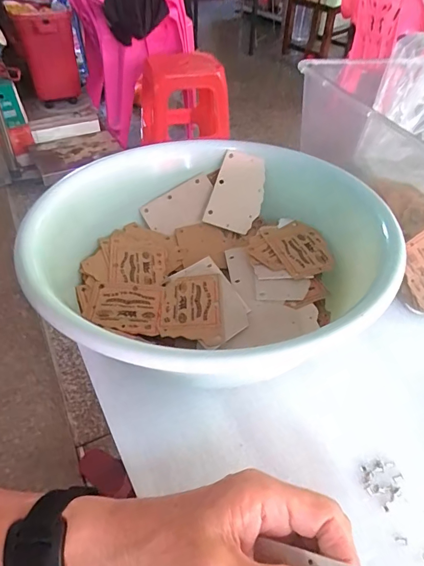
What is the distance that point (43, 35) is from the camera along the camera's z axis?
172.2cm

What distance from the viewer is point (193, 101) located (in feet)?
6.454

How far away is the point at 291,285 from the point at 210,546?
0.735 ft

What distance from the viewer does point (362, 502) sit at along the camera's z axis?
269mm

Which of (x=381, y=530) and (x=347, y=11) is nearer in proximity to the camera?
(x=381, y=530)

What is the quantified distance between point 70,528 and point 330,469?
0.173m

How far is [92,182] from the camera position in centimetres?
41.2

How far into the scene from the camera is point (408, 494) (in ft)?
0.900

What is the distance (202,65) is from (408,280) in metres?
1.621

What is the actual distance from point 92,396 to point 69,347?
180mm

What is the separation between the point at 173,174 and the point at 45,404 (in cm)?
91.3

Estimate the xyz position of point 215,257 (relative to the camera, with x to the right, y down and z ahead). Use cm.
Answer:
(0.3, -2.7, 41.6)

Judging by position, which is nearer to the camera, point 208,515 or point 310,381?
point 208,515

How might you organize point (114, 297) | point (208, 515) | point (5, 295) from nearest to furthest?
point (208, 515)
point (114, 297)
point (5, 295)

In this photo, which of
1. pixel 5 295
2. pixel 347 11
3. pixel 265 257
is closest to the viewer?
pixel 265 257

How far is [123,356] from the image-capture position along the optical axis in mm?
228

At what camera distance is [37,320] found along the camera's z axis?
130.9cm

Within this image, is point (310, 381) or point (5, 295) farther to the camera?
point (5, 295)

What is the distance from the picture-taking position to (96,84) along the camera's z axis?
1984mm

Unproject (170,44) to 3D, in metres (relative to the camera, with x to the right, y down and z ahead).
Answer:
(-0.194, -1.120, 1.883)

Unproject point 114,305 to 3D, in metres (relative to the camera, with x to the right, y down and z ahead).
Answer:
(-0.085, 0.020, 0.346)

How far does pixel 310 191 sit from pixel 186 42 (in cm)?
192.7

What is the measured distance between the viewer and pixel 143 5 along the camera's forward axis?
5.463 feet
